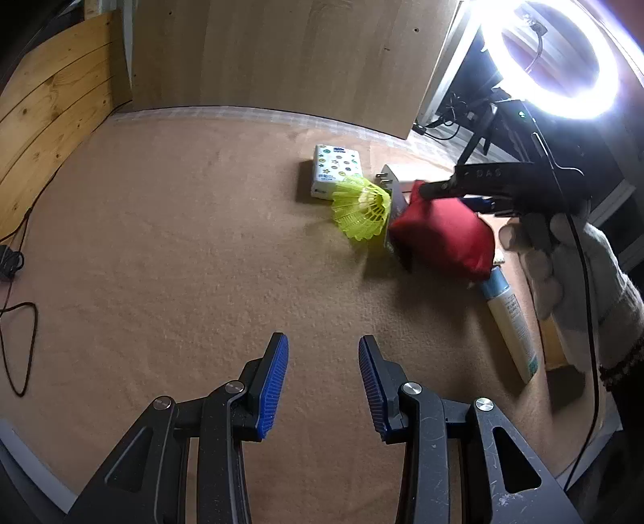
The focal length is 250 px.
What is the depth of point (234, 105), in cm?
33.6
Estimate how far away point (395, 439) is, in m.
0.064
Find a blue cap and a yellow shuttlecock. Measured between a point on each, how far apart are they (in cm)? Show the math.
Blue cap: at (497, 284), depth ≈ 22.6 cm
Yellow shuttlecock: at (361, 206), depth ≈ 23.2 cm
Gap across the image ≈ 17.4 cm
Depth gap = 23.2 - 22.6 = 0.6 cm
Straight-line distance = √(gap across the image² + depth gap²) = √(17.4² + 0.6²) = 17.4 cm
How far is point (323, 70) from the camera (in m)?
0.291
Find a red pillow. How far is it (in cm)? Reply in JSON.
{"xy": [443, 233], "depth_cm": 20.9}
